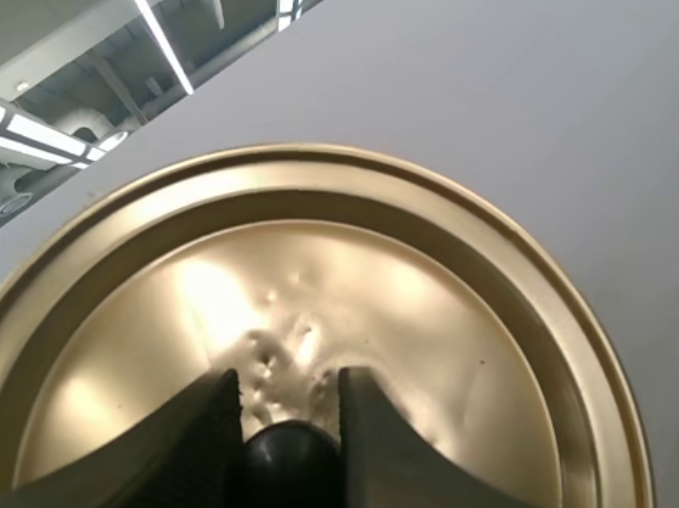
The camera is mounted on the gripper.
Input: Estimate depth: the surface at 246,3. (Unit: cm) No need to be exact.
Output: 400 cm
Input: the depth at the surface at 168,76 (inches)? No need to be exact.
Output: 157 in
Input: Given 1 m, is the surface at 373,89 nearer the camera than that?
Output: yes
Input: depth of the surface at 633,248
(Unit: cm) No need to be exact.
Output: 50 cm
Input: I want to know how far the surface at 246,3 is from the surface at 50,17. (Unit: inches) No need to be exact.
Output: 58 in
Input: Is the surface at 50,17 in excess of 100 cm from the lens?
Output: yes
